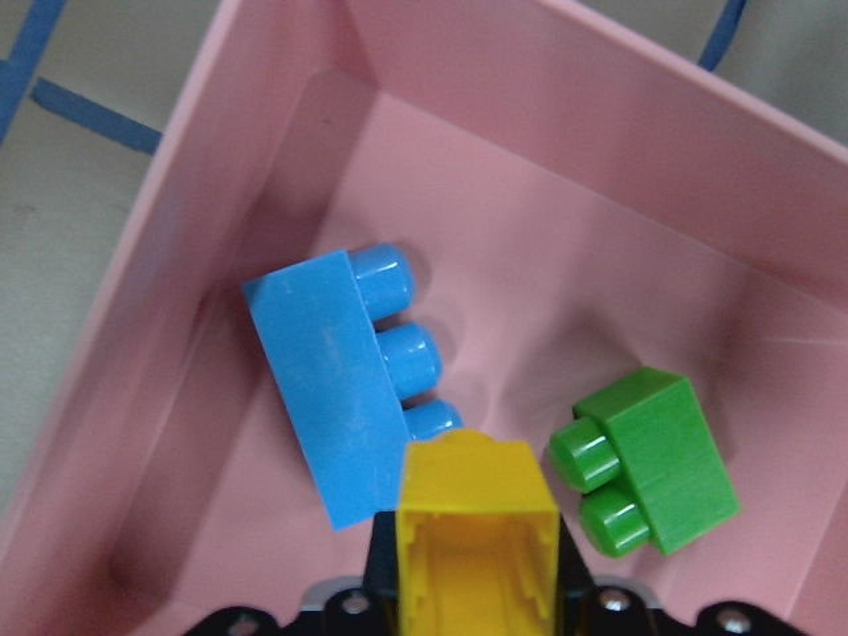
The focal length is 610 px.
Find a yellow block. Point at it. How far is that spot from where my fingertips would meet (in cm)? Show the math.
Where the fingertips would meet: pixel (475, 540), depth: about 16.0 cm
Yellow block: pixel (478, 516), depth: about 12.8 cm
Forward = object depth - fingertip depth = 12.8 - 16.0 = -3.2 cm
Right of the fingertips: about -0.2 cm
Down from the fingertips: about -1.7 cm
Total distance = sqrt(forward^2 + right^2 + down^2) = sqrt((-3.2)^2 + (-0.2)^2 + (-1.7)^2) = 3.6 cm
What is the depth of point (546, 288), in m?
0.263
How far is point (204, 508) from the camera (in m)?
0.247
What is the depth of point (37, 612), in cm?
18.4
